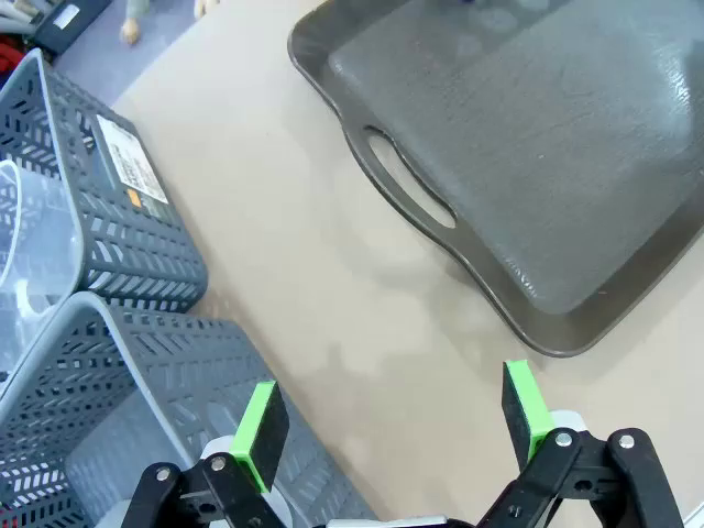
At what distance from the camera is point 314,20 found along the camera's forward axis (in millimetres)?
250

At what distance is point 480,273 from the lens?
21.0 cm

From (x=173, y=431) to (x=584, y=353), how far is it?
22.7 centimetres

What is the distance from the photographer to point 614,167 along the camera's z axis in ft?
0.704

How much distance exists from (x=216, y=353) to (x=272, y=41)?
0.813ft

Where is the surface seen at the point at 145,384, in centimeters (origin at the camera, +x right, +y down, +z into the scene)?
(-8.2, 4.5, 13.9)

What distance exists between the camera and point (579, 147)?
222mm

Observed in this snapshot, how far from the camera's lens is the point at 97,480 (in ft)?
0.944

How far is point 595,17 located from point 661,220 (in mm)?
164

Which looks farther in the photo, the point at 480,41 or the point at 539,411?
the point at 480,41

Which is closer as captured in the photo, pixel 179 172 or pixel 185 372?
pixel 185 372

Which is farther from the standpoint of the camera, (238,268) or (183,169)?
(183,169)

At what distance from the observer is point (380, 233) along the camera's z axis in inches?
9.94

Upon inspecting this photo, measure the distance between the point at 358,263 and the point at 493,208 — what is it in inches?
3.61

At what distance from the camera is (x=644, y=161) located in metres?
0.209

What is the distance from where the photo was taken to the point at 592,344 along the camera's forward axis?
18.8 cm

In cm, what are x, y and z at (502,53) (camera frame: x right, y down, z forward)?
(10.3, -15.2, 23.8)
